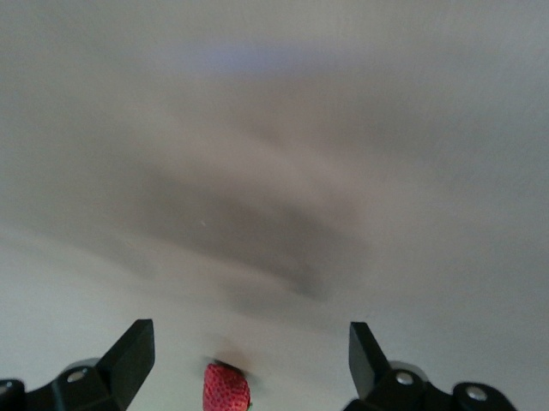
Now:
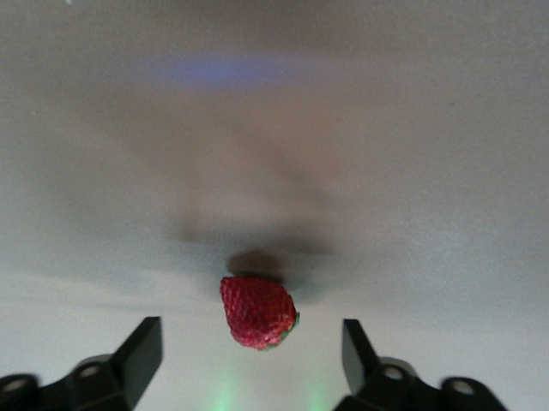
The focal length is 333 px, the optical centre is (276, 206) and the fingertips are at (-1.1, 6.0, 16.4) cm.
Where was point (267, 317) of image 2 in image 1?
[232, 401]
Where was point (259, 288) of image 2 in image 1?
[232, 379]
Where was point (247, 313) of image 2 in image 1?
[220, 396]
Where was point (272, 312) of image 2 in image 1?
[236, 399]
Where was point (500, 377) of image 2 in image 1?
out of view
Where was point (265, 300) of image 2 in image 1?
[234, 389]
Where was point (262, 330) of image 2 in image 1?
[227, 408]
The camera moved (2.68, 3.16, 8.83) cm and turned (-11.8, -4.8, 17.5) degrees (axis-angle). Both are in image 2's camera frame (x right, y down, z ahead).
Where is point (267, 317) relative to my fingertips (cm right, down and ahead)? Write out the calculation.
Match in image 1: (232, 401)
Lens distortion: small
Without the rotation = (232, 401) rotated by (11.8, 4.8, -17.5) degrees = (308, 318)
Parallax in x = 308 - 267 = 41 px
Pixels from centre = 308 - 276 = 32 px
Depth = (focal length * move right - pixels from centre * move ahead) / parallax = (333 * 2.68 - 32 * 8.83) / 41 = (892.44 - 282.56) / 41 = 609.88 / 41 = 14.9 cm
Right of the camera = (x - centre x) * depth / focal length = (267 - 276) * 14.9 / 333 = -0.4 cm
Down from the camera = (y - centre y) * depth / focal length = (317 - 206) * 14.9 / 333 = 5.0 cm
From the fingertips = (right, down, depth) - fingertips = (-0.4, 5.0, 14.9) - (-1.1, 6.0, 16.4) = (0.7, -1.0, -1.5) cm
Between the fingers? maybe
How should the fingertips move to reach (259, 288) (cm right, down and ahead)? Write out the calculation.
Match in image 1: (232, 379)
Lens distortion: small
Without the rotation = (232, 379) rotated by (11.8, 4.8, -17.5) degrees = (302, 301)
Parallax in x = 302 - 259 = 43 px
Pixels from centre = 302 - 276 = 26 px
Depth = (focal length * move right - pixels from centre * move ahead) / parallax = (333 * 2.68 - 26 * 8.83) / 43 = (892.44 - 229.58) / 43 = 662.86 / 43 = 15.4 cm
Right of the camera = (x - centre x) * depth / focal length = (259 - 276) * 15.4 / 333 = -0.8 cm
Down from the camera = (y - centre y) * depth / focal length = (288 - 206) * 15.4 / 333 = 3.8 cm
From the fingertips = (right, down, depth) - fingertips = (-0.8, 3.8, 15.4) - (-1.1, 6.0, 16.4) = (0.3, -2.2, -1.0) cm
Between the fingers? no
